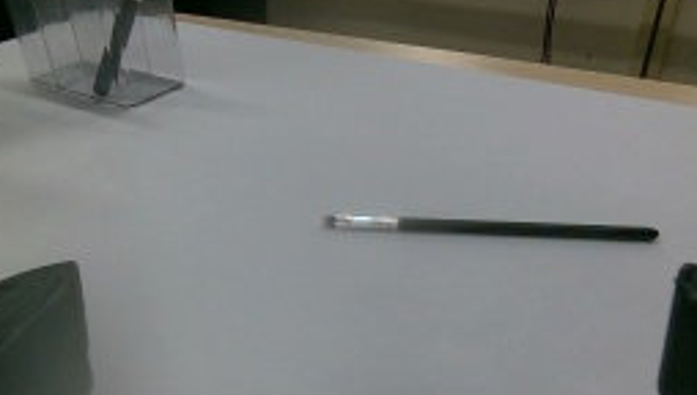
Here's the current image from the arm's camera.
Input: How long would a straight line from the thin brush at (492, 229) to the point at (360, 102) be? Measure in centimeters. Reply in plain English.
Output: A straight line from the thin brush at (492, 229) to the point at (360, 102) would be 17.3cm long.
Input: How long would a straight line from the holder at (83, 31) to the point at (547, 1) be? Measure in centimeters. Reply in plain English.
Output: A straight line from the holder at (83, 31) to the point at (547, 1) would be 127.2cm long.
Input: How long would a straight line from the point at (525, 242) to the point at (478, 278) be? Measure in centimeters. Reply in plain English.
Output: A straight line from the point at (525, 242) to the point at (478, 278) would be 3.6cm long.
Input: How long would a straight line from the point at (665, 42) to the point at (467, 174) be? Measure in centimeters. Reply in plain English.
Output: A straight line from the point at (665, 42) to the point at (467, 174) would be 128.3cm long.
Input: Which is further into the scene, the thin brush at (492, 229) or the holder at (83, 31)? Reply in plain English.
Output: Given the thin brush at (492, 229) and the holder at (83, 31), the farther one from the lens is the holder.
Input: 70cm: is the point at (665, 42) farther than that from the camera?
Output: Yep
